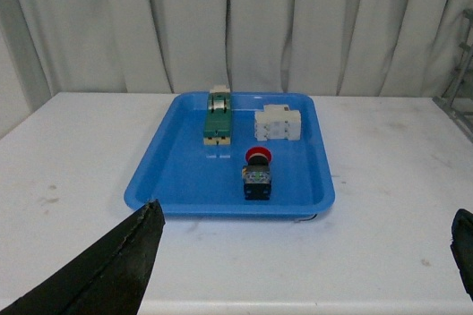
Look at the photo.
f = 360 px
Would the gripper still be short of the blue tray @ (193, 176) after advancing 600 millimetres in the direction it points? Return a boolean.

false

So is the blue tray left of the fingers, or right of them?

left

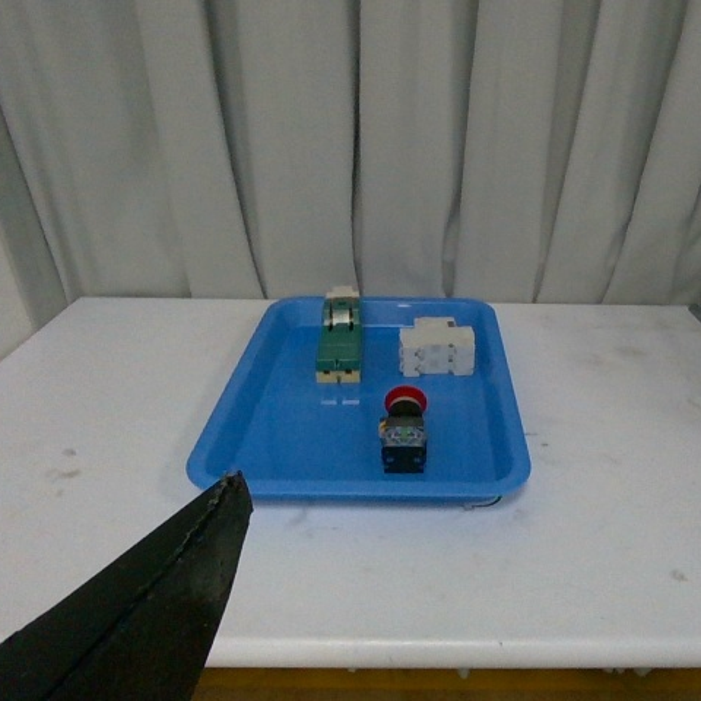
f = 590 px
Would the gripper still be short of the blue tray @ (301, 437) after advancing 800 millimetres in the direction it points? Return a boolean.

false

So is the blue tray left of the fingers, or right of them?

left

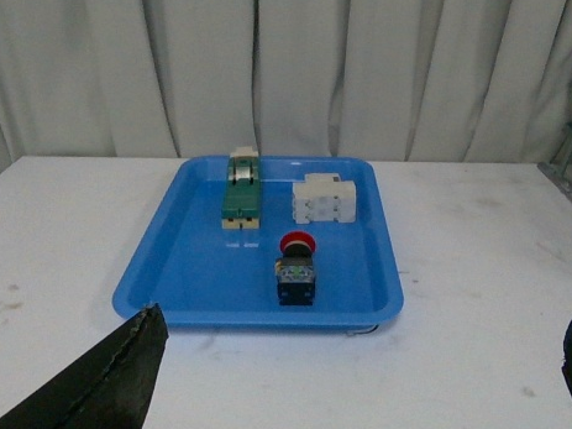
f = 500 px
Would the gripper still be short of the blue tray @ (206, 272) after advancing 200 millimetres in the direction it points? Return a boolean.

true

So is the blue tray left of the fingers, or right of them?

left

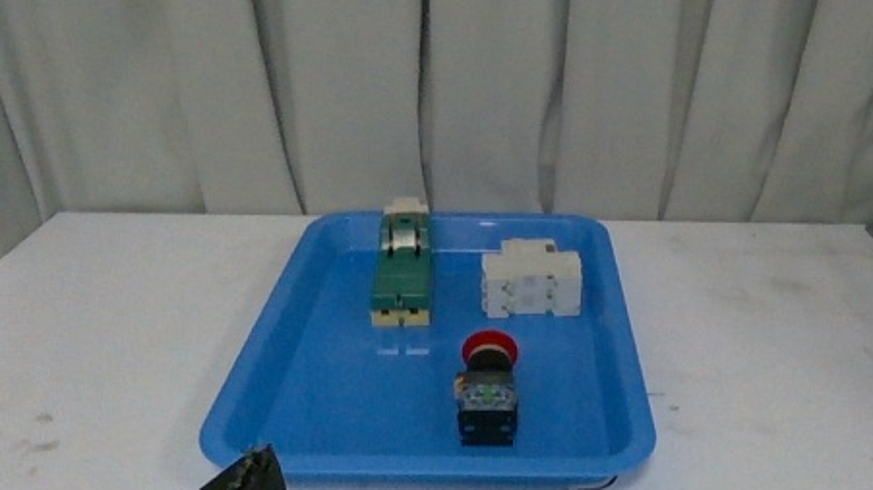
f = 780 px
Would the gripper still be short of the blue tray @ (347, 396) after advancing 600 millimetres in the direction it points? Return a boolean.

false

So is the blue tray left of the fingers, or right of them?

left

